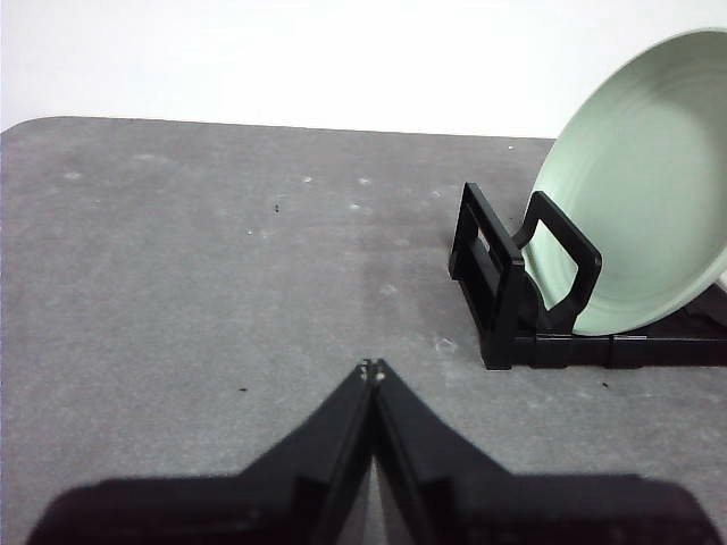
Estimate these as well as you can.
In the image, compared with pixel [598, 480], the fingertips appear higher.
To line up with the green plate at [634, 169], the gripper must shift right.
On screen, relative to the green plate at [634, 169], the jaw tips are lower.
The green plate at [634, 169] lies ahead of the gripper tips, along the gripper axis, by 24 cm.
